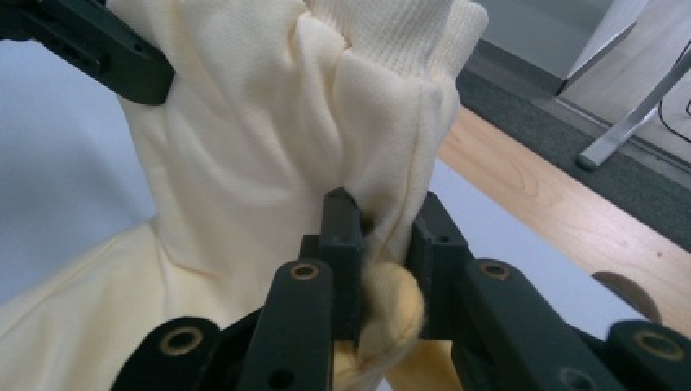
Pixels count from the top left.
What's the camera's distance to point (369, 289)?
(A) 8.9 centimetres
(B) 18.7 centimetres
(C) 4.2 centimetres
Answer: A
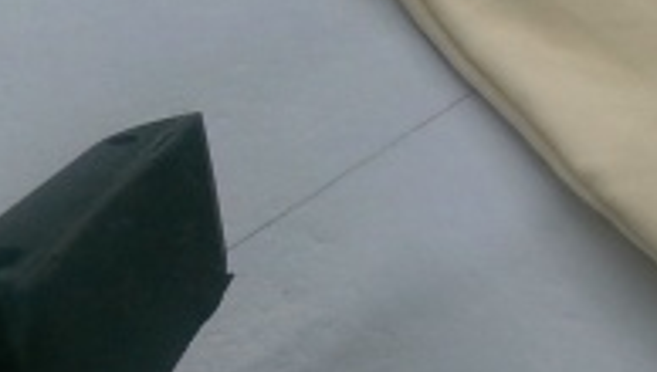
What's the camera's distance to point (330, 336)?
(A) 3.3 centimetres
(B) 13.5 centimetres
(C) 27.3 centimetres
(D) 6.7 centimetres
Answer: B
